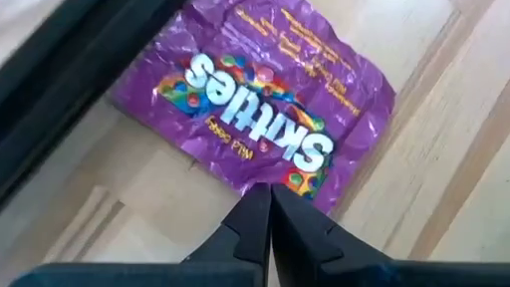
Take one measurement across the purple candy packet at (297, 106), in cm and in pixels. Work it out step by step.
Physical size ~ 8.4 cm
Edges: (172, 19), (365, 154)
Apparent size = sqrt((365 - 172)**2 + (154 - 19)**2) = 236 px
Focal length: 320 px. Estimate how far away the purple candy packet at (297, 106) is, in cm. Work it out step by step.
Depth = focal length * physical size / apparent size = 320 * 8.4 / 236 = 11.4 cm
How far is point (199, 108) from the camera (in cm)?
10.6
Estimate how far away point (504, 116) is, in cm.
13.8
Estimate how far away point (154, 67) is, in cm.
10.3
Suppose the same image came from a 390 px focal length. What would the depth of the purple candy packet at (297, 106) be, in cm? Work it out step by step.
Depth = focal length * physical size / apparent size = 390 * 8.4 / 236 = 13.9 cm
